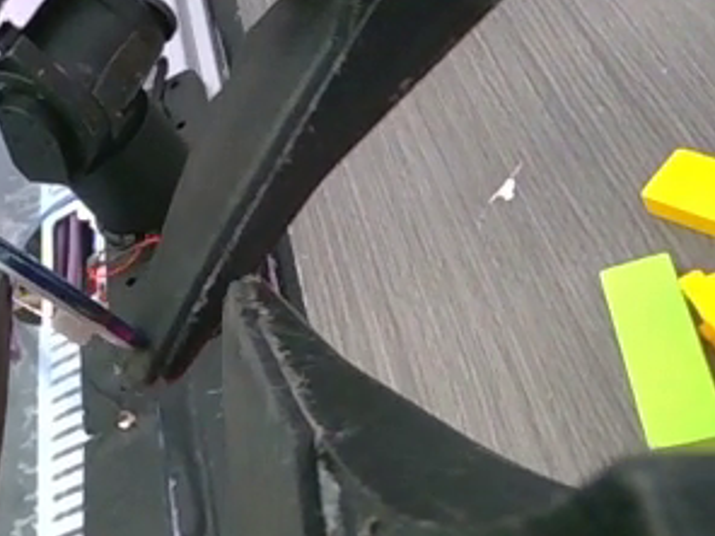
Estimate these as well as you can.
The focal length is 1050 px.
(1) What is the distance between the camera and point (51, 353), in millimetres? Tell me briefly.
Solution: In camera coordinates, point (51, 353) has a depth of 525 millimetres.
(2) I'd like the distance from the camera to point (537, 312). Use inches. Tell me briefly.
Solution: The range from the camera to point (537, 312) is 16.9 inches.
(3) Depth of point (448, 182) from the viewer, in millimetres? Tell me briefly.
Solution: In this image, the depth of point (448, 182) is roughly 488 millimetres.
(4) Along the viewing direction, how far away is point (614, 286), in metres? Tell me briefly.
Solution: In this image, the depth of point (614, 286) is roughly 0.406 metres.
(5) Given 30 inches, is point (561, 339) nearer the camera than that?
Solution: Yes
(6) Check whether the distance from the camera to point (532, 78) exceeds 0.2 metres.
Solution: Yes
